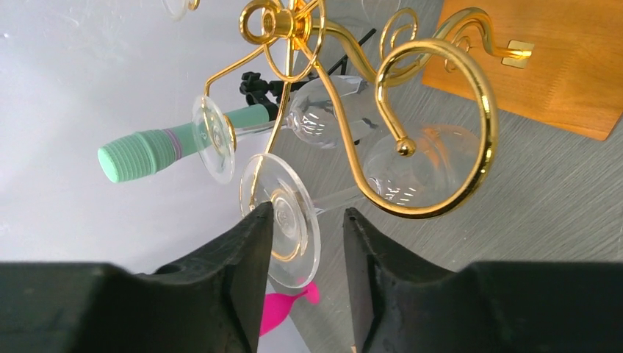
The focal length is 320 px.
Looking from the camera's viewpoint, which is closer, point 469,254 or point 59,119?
point 469,254

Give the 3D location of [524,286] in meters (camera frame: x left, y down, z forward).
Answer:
(-0.022, 0.011, 0.033)

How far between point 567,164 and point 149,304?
0.423 meters

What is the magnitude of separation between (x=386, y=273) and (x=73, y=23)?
566mm

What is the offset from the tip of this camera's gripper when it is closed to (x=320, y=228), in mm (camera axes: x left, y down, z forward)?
(-20, 100, 581)

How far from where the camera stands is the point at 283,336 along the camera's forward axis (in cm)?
99.1

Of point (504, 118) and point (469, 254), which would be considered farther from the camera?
point (469, 254)

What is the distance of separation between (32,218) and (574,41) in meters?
0.884

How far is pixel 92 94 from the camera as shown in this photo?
521 millimetres

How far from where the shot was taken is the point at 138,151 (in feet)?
0.992

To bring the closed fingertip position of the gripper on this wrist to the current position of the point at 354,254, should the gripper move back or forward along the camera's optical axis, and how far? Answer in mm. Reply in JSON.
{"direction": "back", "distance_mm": 38}

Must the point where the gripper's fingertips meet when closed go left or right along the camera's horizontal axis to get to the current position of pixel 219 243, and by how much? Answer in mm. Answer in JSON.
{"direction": "left", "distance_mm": 26}

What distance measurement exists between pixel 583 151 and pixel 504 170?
8.1 cm

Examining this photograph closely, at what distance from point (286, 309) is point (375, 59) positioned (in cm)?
58.1

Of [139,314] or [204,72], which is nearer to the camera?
[139,314]

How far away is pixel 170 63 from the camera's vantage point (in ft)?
1.836

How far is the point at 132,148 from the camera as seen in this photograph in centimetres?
30.0

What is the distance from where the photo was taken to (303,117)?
29.2cm

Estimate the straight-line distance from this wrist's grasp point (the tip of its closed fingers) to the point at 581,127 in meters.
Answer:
0.319

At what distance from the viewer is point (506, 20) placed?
0.339 metres

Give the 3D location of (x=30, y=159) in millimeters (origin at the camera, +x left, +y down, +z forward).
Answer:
(484, -30, 538)

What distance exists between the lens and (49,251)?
690mm

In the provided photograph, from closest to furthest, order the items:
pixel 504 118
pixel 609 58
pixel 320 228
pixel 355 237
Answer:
pixel 355 237 → pixel 609 58 → pixel 504 118 → pixel 320 228

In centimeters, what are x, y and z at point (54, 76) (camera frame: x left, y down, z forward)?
(39.1, -15.3, 47.5)

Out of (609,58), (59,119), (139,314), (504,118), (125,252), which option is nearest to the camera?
(139,314)

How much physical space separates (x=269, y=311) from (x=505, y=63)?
25.48 inches

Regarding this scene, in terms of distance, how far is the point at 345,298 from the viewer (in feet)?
2.333
